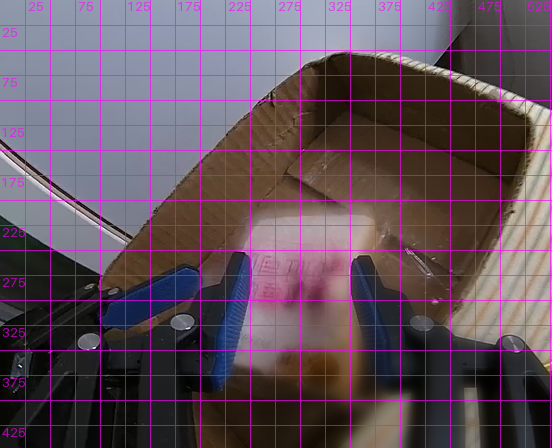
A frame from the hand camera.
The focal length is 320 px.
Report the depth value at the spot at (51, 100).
15.5 centimeters or so.

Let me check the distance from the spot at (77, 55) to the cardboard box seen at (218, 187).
Straight line: 13.5 centimeters.

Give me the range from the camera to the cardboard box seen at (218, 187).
It's 22.0 centimeters away.

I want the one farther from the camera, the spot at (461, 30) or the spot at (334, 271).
The spot at (461, 30) is farther.

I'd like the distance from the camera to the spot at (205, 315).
It's roughly 8.7 centimeters from the lens.

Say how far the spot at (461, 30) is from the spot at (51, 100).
I'd say 59.6 centimeters.

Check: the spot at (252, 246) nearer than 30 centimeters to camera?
Yes

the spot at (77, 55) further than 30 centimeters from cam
No

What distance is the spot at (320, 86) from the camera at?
Its depth is about 22.7 centimeters.

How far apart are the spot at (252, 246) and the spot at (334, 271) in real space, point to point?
About 5.4 centimeters.

